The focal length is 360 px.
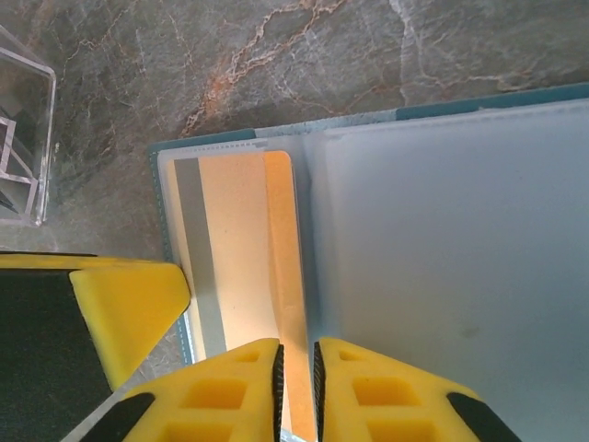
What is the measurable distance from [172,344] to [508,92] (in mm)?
157

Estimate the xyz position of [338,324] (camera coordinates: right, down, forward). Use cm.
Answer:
(1.1, 2.9, 9.9)

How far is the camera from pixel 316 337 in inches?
4.12

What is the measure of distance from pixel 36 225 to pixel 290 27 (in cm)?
20.0

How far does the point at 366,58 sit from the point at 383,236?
1.75 inches

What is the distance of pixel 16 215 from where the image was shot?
0.203m

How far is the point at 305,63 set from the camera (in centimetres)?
9.9

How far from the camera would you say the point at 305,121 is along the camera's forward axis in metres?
0.103

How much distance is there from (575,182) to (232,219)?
8.5cm

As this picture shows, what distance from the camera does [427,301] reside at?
8.5cm

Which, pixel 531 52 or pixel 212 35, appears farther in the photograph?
pixel 212 35

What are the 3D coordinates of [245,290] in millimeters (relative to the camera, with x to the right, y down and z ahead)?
(-17, 23, 114)

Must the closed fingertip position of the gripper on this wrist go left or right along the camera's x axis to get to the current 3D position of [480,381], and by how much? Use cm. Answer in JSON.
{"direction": "right", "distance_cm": 4.2}

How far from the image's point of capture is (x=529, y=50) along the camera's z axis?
72mm

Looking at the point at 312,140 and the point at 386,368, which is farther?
the point at 312,140

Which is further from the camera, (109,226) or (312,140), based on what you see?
(109,226)

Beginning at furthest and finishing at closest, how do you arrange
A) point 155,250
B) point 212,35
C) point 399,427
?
1. point 155,250
2. point 212,35
3. point 399,427

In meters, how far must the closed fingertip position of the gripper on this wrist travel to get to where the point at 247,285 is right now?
0.029

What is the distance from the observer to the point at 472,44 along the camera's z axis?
0.077 m

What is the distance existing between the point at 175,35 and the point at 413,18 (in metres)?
0.082

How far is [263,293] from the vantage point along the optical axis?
0.110 meters

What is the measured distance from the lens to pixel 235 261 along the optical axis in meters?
0.113

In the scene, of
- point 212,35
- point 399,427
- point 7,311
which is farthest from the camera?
point 212,35

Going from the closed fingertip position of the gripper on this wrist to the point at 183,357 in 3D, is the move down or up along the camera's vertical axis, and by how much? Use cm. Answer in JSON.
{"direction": "down", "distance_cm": 2.7}

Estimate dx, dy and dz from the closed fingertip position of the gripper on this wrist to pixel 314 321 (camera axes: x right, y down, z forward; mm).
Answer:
(4, -5, 10)

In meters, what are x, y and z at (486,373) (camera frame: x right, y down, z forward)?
(0.043, 0.036, 0.082)

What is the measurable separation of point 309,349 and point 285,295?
1.8cm
